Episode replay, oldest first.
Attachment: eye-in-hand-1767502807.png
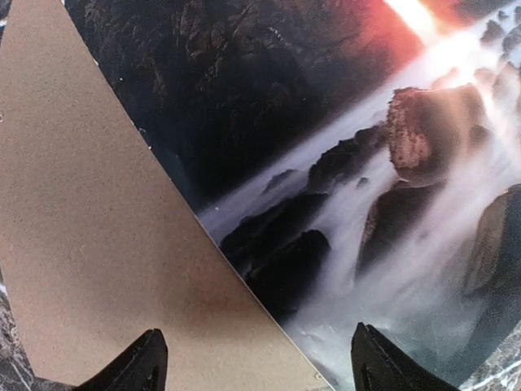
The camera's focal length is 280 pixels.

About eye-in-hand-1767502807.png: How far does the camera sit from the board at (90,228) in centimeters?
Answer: 10.6
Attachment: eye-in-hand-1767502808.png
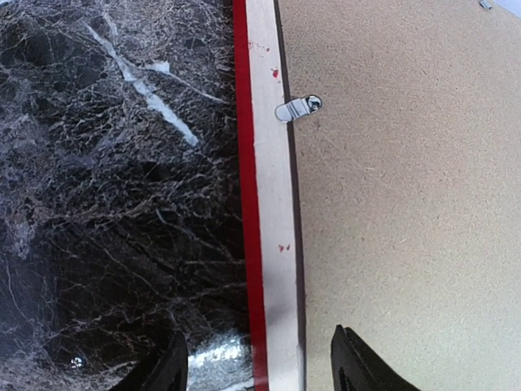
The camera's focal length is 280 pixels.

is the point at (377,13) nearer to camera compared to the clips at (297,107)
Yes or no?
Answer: no
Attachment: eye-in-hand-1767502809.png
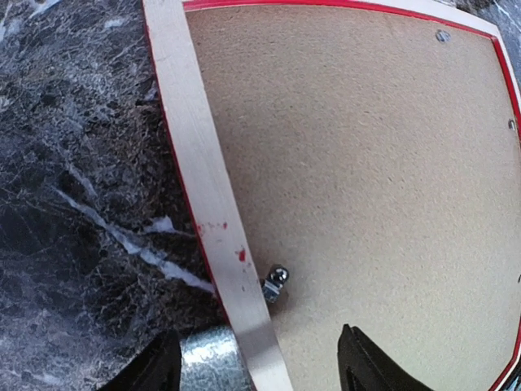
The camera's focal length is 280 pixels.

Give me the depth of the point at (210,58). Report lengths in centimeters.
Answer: 11.0
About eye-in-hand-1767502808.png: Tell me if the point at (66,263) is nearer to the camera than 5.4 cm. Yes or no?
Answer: no
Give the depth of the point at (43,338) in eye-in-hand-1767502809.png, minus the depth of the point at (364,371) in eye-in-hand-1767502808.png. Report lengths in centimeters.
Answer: 2.7
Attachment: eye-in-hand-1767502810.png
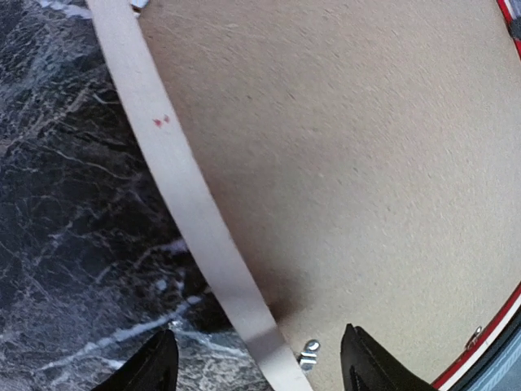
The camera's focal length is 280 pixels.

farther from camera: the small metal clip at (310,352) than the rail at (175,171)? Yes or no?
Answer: yes
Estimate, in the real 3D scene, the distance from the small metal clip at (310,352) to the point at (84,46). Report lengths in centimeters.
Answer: 17.5
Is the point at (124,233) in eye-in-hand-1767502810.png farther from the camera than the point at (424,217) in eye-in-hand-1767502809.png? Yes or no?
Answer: no
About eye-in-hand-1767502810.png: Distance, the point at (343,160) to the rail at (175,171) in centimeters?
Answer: 6.7
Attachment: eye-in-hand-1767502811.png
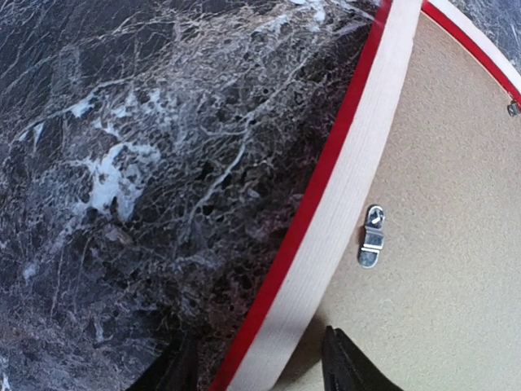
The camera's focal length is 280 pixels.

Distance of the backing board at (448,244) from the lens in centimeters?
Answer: 10.5
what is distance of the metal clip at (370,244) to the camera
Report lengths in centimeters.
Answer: 10.0
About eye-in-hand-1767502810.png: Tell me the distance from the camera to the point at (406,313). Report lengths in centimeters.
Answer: 13.0
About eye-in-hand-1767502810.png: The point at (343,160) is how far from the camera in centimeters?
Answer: 11.2
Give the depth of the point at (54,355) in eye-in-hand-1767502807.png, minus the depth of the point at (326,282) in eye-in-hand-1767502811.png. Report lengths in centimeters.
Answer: 2.1
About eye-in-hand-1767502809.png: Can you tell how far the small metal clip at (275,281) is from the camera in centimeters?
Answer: 11.7
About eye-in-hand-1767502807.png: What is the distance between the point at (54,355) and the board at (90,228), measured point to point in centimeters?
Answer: 8.2
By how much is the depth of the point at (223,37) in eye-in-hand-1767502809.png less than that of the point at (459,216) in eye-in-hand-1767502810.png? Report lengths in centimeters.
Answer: 2.2
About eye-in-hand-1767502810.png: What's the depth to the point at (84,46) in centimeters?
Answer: 9.4
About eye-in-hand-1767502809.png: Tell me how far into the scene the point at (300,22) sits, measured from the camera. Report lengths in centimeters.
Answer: 12.3
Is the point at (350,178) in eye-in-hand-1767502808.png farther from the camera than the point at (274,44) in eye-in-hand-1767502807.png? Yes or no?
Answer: yes
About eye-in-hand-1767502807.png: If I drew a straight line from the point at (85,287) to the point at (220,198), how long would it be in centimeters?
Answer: 7.6
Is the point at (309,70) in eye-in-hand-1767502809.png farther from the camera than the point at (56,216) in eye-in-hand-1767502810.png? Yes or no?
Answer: yes
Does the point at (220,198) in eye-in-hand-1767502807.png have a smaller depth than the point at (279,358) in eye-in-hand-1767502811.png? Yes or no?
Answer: no
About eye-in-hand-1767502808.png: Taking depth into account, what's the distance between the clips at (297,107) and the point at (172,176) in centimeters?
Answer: 6.1
